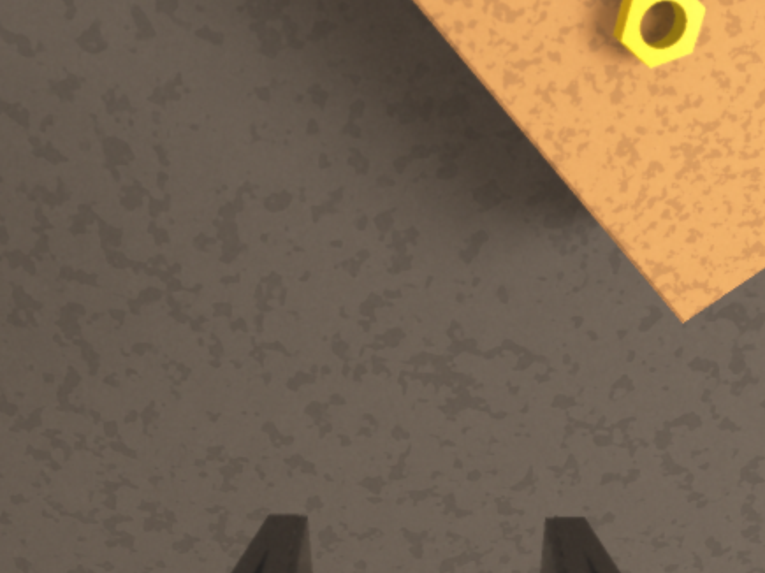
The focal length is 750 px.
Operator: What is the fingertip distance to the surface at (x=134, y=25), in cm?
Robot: roughly 16.1 centimeters
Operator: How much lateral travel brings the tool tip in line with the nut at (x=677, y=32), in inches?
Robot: 1.7 inches to the right
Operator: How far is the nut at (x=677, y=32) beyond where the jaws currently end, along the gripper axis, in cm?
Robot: roughly 6.6 centimeters
